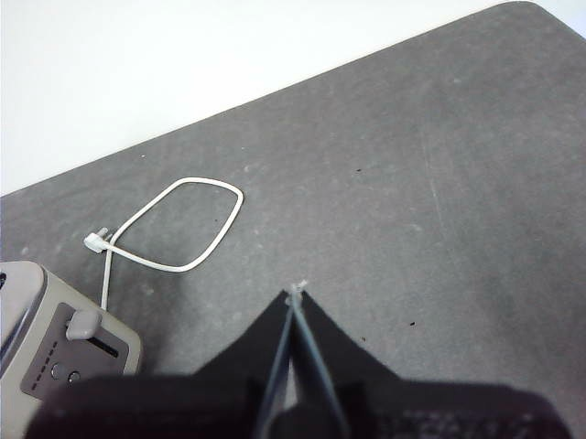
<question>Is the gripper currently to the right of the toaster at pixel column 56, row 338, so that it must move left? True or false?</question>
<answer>true</answer>
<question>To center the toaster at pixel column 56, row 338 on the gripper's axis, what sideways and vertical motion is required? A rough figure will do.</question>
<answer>Go 22 centimeters left and 16 centimeters down.</answer>
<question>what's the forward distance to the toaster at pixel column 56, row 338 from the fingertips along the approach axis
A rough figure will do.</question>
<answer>Roughly 19 centimeters ahead of the tips.</answer>
